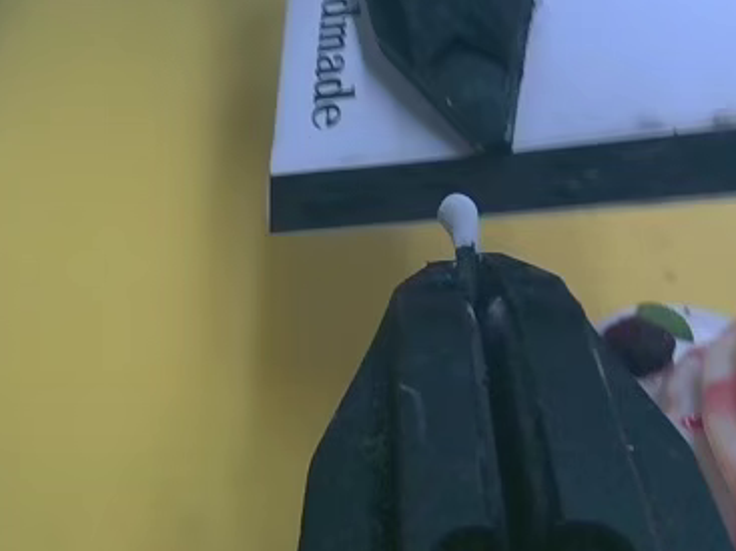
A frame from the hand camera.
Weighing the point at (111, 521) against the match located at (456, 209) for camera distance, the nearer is the match located at (456, 209).
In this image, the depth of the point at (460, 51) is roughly 12 cm.
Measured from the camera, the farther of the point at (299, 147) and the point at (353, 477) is the point at (299, 147).
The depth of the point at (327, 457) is 7 cm.
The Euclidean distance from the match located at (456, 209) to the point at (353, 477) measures 6 cm.
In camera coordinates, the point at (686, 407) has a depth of 19 cm.
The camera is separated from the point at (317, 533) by 6 cm.
